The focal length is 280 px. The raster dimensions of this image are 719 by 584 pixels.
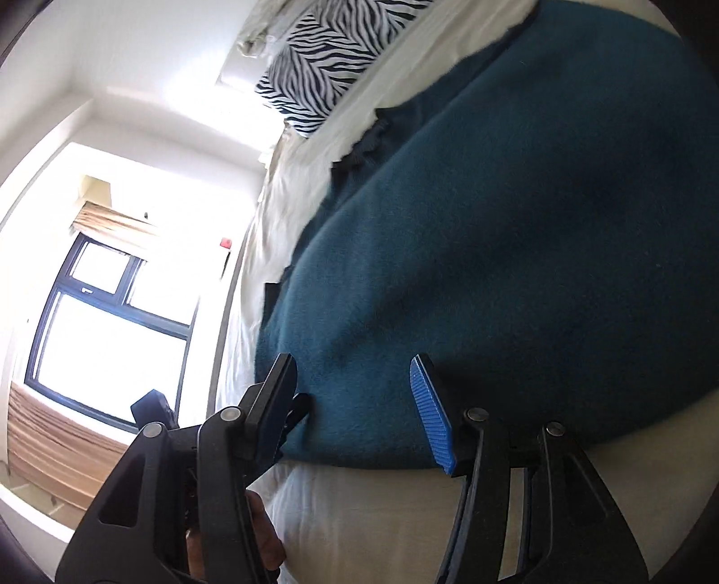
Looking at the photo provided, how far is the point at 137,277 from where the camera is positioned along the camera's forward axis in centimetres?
220.5

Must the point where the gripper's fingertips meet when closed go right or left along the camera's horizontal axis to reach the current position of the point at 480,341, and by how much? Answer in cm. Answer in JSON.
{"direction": "right", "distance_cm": 6.1}

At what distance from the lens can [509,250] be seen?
4.59 inches

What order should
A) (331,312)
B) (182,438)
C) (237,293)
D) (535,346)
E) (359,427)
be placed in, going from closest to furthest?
(182,438)
(535,346)
(359,427)
(331,312)
(237,293)

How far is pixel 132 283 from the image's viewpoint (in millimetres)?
2161

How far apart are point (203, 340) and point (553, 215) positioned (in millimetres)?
2378

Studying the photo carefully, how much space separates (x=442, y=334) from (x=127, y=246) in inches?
123.40

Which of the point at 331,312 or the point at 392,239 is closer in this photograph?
the point at 392,239

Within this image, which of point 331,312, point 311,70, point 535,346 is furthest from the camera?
point 311,70

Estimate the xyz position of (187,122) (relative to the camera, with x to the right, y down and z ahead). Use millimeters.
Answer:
(-1374, -1432, 1719)

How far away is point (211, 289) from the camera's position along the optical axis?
2.452 m

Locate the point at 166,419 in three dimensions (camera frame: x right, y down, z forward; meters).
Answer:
(-0.156, 0.109, 0.178)

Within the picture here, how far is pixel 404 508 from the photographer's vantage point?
125mm

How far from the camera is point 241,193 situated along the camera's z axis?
206.7cm

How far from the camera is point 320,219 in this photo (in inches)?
14.28

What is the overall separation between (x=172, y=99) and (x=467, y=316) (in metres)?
2.582

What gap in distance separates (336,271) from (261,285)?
360 mm

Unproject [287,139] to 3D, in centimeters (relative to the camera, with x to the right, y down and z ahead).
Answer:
(-28.9, -70.8, 112.3)

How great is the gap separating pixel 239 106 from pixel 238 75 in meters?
0.343

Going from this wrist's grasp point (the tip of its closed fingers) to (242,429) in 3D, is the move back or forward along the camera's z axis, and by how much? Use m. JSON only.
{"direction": "back", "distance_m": 0.059}

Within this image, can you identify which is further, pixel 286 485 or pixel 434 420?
pixel 286 485

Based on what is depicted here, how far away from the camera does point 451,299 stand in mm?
142

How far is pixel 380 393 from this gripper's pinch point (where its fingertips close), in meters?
0.052

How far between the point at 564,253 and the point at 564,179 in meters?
0.037

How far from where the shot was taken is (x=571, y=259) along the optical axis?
0.290 feet

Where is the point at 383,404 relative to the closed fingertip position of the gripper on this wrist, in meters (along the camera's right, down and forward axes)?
(0.021, 0.035, 0.034)

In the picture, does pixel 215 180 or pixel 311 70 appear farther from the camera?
pixel 215 180
